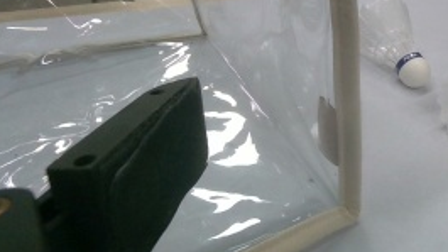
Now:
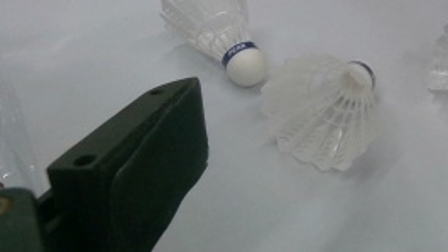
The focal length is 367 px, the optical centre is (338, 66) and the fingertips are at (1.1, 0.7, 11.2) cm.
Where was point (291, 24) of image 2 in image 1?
[437, 49]
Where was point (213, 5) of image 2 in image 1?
[393, 22]
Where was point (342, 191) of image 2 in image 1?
out of view
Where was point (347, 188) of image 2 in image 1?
out of view
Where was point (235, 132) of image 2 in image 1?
[411, 117]
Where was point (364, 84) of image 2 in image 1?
out of view
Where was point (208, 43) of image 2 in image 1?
[385, 50]
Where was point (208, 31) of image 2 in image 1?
[387, 41]
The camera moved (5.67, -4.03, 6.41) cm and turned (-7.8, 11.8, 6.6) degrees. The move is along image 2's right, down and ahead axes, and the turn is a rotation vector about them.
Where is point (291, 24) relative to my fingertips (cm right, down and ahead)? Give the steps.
Same point in image 1: (437, 49)
Lens distortion: small
Without the rotation = (437, 49) rotated by (7.8, -11.8, -6.6) degrees = (355, -7)
Disparity in x = 355 − 291 = 64 px
Pixels from centre = 355 − 338 = 17 px
Depth = (focal length × move right − pixels from centre × move ahead) ÷ disparity = (367 × 5.67 − 17 × 6.41) ÷ 64 = (2080.89 − 108.97) ÷ 64 = 1971.92 ÷ 64 = 30.8 cm
Right of the camera = (x − centre x) × depth ÷ focal length = (291 − 338) × 30.8 ÷ 367 = -3.9 cm
Down from the camera = (y − centre y) × depth ÷ focal length = (24 − 66) × 30.8 ÷ 367 = -3.5 cm
From the fingertips = (right, down, depth) − fingertips = (-3.9, -3.5, 30.8) − (1.1, 0.7, 11.2) = (-5.0, -4.2, 19.6) cm
Between the fingers? no
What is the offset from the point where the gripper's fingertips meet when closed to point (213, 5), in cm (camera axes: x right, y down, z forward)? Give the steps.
Same point in image 1: (393, 22)
Lens distortion: small
Without the rotation = (393, 22) rotated by (7.8, -11.8, -6.6) degrees = (309, -31)
Disparity in x = 309 − 213 = 96 px
Pixels from centre = 309 − 338 = -29 px
Depth = (focal length × move right − pixels from centre × move ahead) ÷ disparity = (367 × 5.67 − (-29) × 6.41) ÷ 96 = (2080.89 − (-185.89)) ÷ 96 = 2266.78 ÷ 96 = 23.6 cm
Right of the camera = (x − centre x) × depth ÷ focal length = (213 − 338) × 23.6 ÷ 367 = -8.0 cm
Down from the camera = (y − centre y) × depth ÷ focal length = (5 − 66) × 23.6 ÷ 367 = -3.9 cm
From the fingertips = (right, down, depth) − fingertips = (-8.0, -3.9, 23.6) − (1.1, 0.7, 11.2) = (-9.1, -4.6, 12.4) cm
Between the fingers? no
